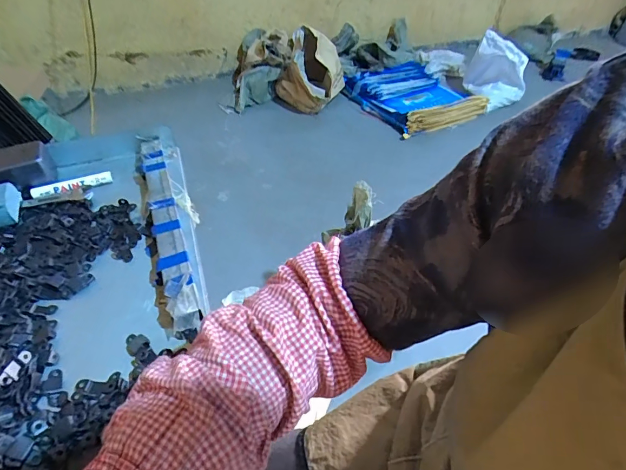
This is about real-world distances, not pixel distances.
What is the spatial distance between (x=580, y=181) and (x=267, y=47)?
2.183 metres

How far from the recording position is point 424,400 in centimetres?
47.4

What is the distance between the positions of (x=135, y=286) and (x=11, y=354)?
0.391ft

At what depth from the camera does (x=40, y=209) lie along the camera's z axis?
501 mm

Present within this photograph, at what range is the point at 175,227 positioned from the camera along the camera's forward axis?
0.453m

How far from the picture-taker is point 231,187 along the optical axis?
1814 mm

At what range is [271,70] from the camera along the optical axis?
2195 millimetres

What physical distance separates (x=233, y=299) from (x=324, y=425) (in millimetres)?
632

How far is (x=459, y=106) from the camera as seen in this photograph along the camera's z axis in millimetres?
2173

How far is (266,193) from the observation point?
1.890 metres

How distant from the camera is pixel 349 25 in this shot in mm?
2188

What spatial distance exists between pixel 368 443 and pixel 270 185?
5.037 feet

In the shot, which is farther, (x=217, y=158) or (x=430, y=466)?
(x=217, y=158)

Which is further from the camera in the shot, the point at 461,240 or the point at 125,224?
the point at 125,224

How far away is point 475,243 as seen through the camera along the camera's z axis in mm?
243

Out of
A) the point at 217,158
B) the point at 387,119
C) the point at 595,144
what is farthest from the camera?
the point at 387,119

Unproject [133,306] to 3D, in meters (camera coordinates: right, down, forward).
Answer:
(-0.187, 0.074, 0.405)

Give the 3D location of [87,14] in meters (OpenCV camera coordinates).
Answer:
(-1.170, -1.142, 2.018)

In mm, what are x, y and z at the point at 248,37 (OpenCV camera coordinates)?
(-382, -1168, 2315)

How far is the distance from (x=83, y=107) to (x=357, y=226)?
6.748 ft

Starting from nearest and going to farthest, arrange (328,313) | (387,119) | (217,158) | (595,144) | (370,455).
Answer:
1. (595,144)
2. (328,313)
3. (370,455)
4. (217,158)
5. (387,119)

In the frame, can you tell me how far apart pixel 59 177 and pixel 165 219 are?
21.1cm

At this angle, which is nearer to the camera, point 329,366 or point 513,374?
point 513,374
